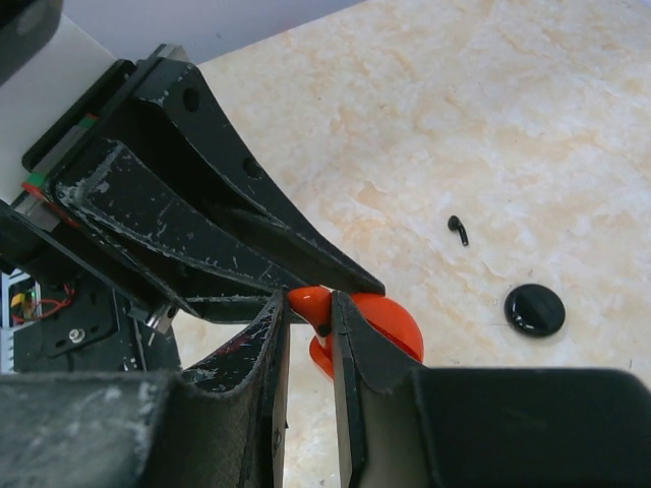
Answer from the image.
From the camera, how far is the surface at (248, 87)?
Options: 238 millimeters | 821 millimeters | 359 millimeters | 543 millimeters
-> 543 millimeters
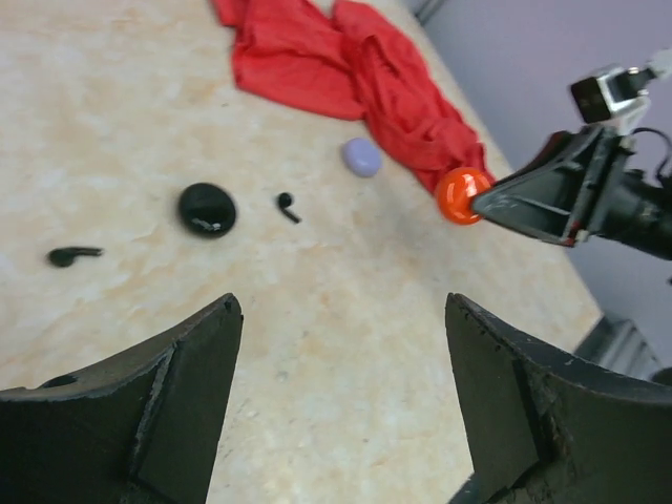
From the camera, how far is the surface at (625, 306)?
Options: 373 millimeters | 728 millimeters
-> 728 millimeters
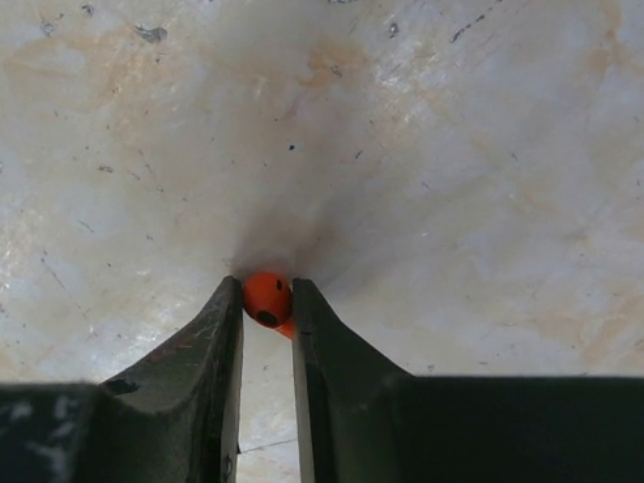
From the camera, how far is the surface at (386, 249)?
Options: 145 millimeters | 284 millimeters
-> 145 millimeters
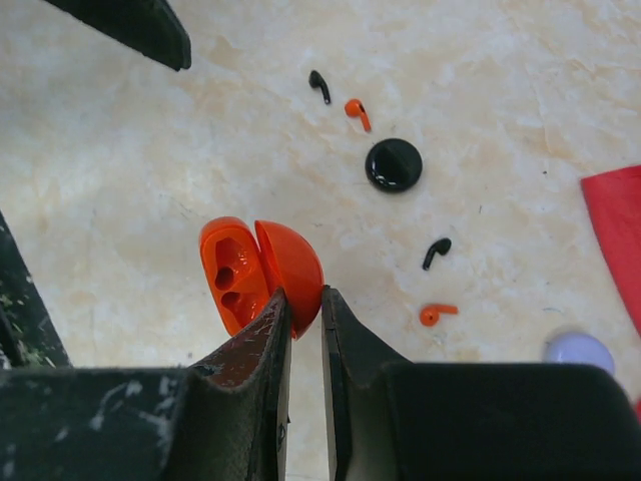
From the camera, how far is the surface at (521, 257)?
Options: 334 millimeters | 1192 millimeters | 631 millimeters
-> 334 millimeters
